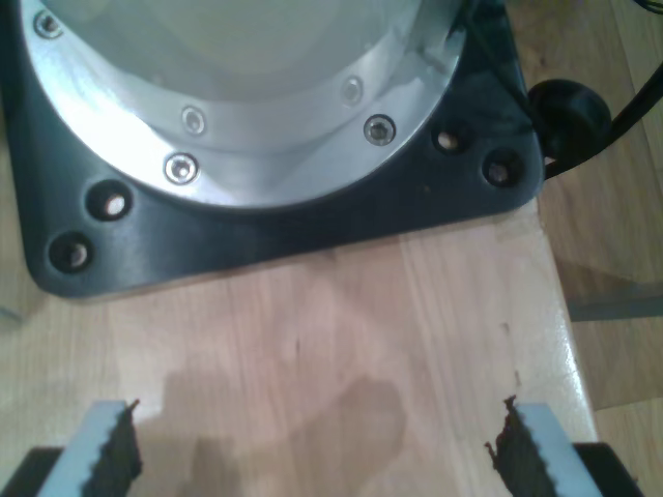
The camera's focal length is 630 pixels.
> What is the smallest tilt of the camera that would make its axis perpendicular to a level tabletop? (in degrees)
5
